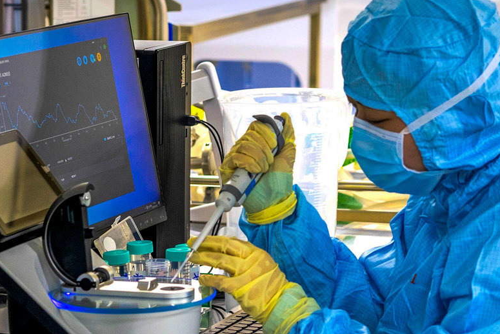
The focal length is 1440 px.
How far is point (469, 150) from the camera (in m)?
1.75
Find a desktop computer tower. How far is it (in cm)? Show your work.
Pixel: (169, 131)
Edges: (165, 41), (172, 245)
Apparent span = √((172 − 165)² + (245 − 41)²) = 204 px
Physical span ≈ 30.9 cm
Distance from the camera = focal length × physical span ÷ apparent span = 1440 × 30.9 ÷ 204 = 218.1 cm
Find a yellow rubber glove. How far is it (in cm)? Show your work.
Pixel: (254, 283)
Edges: (193, 238), (300, 320)
Apparent span = √((300 − 193)² + (320 − 238)²) = 135 px
Physical span ≈ 16.6 cm
Distance from the camera = focal length × physical span ÷ apparent span = 1440 × 16.6 ÷ 135 = 177.1 cm
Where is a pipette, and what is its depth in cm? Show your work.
Pixel: (235, 188)
Edges: (174, 279), (282, 118)
Apparent span = √((282 − 174)² + (279 − 118)²) = 194 px
Physical span ≈ 25.2 cm
Distance from the camera = focal length × physical span ÷ apparent span = 1440 × 25.2 ÷ 194 = 187.1 cm
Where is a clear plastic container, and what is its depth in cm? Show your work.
Pixel: (310, 135)
Edges: (256, 88), (337, 193)
Apparent span = √((337 − 256)² + (193 − 88)²) = 133 px
Physical span ≈ 21.8 cm
Distance from the camera = focal length × physical span ÷ apparent span = 1440 × 21.8 ÷ 133 = 236.0 cm
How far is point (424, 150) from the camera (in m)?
1.76
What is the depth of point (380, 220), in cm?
261.8
